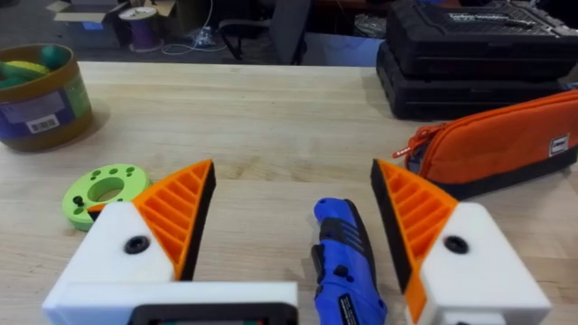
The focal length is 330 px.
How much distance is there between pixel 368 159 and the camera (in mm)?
431

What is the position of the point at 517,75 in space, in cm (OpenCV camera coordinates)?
(30.5, -11.2, 44.9)

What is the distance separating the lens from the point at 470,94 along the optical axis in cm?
46.2

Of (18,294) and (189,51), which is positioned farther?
(189,51)

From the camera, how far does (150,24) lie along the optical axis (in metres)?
2.771

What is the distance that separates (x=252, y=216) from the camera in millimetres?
361

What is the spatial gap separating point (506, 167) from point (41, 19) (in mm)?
4413

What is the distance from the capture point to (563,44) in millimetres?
419

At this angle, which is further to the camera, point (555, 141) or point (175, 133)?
point (175, 133)

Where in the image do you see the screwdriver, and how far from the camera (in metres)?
(343, 262), 0.276 metres

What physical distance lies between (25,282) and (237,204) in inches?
8.09

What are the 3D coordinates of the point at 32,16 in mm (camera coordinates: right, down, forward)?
(-2761, -1494, 3491)

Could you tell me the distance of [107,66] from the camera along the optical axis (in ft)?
2.100

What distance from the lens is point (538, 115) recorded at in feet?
1.119

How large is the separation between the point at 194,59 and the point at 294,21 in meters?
1.768

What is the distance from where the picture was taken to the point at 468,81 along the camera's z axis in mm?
457

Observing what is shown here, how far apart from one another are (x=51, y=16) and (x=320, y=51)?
347.3cm

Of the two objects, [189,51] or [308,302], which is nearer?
[308,302]
